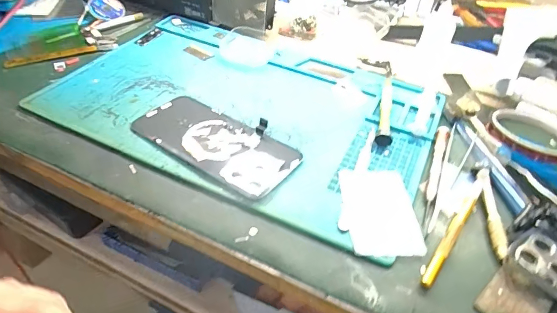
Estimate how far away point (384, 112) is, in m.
0.417
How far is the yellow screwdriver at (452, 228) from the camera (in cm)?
30.8
